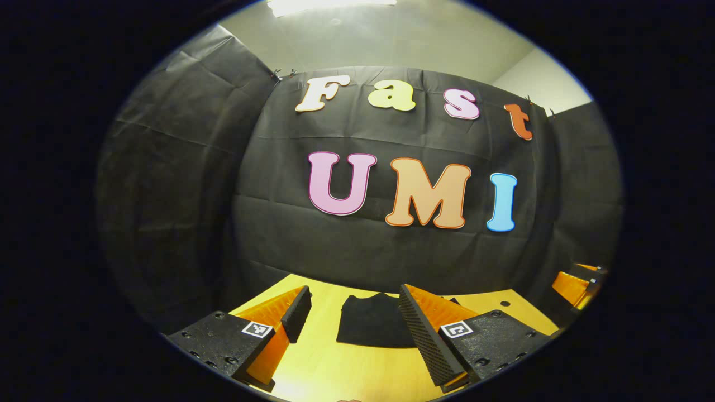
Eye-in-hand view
What's the camera depth reading for the black garment at (368, 328) (centimeters)? No need to be exact. roughly 37 cm
distance from the surface at (296, 146) to the surface at (256, 179) (centimeters)? No need to be exact. roughly 28 cm
The surface at (443, 248) and the surface at (296, 146): which one is nearer to the camera? the surface at (443, 248)
Which of the two, the surface at (497, 266) or the surface at (256, 179), is further from the camera? the surface at (256, 179)
Find the real distance, not the image one, between the black garment at (368, 328) and the surface at (497, 266). Answer in centimeters. No need to be exact. roughly 63 cm
The surface at (425, 125) is less than 30 cm from camera, true? Return a boolean. false
Could you estimate how far the surface at (406, 261) is from the camera (centimeters)? No need to be exact. roughly 66 cm
